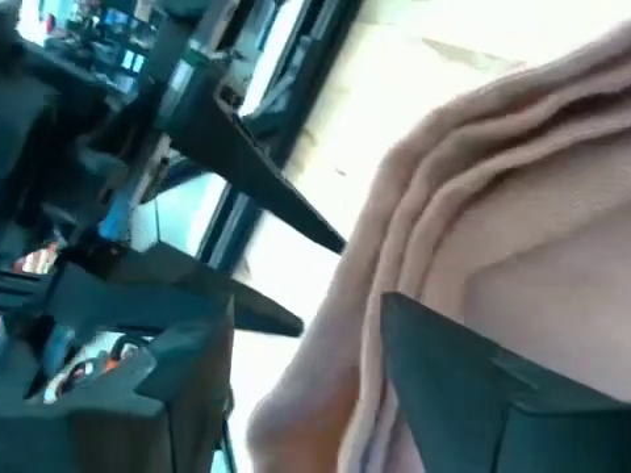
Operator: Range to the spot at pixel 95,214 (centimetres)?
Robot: 13.4 centimeters
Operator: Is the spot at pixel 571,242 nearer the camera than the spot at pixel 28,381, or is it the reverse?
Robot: the spot at pixel 28,381
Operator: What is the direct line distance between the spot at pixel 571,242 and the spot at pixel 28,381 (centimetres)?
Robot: 19.5 centimeters
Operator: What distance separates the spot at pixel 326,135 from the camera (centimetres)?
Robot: 31.9 centimeters
